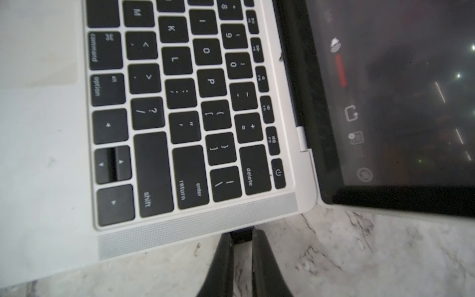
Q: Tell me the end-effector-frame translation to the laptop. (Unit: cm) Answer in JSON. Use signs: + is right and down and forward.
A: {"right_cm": -2.8, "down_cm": -6.0, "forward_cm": 2.7}
